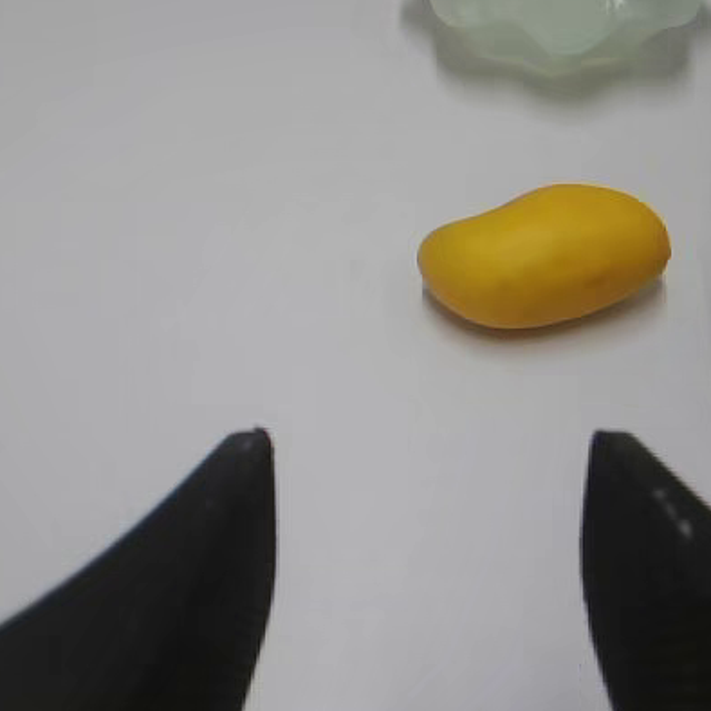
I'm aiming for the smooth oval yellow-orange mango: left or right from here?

Right

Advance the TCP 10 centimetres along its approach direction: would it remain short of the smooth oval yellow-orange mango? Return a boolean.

True

